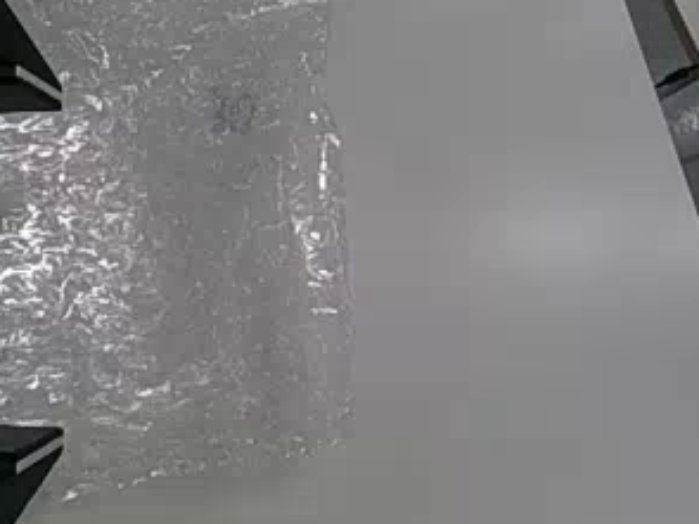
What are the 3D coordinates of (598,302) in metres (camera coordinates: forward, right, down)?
(0.347, 0.158, 0.026)

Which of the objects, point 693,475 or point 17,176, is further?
point 693,475

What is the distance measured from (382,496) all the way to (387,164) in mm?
172

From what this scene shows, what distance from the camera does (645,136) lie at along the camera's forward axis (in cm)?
43.5

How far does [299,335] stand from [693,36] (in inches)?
36.88

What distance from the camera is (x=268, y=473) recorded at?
0.21 metres

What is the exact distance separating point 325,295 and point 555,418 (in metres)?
0.20

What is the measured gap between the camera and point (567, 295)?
335 millimetres

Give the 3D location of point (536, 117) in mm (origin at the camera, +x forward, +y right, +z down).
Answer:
(374, 129, -101)

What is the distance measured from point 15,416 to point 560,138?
36.7cm

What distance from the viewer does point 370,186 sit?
28.4 centimetres

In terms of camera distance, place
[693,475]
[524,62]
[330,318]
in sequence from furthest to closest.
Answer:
[524,62]
[693,475]
[330,318]

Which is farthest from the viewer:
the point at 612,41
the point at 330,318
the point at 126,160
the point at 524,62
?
the point at 612,41

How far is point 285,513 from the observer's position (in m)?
0.21

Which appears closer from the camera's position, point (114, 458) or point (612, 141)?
point (114, 458)

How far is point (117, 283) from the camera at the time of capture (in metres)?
0.19

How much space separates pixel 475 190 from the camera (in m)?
0.32

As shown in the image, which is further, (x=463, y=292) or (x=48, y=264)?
(x=463, y=292)

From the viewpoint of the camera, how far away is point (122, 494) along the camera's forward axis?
0.18 metres

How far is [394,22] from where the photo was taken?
0.33 meters

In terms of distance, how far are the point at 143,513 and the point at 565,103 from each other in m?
0.38

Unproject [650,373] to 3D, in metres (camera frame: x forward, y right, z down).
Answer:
(0.351, 0.193, 0.072)
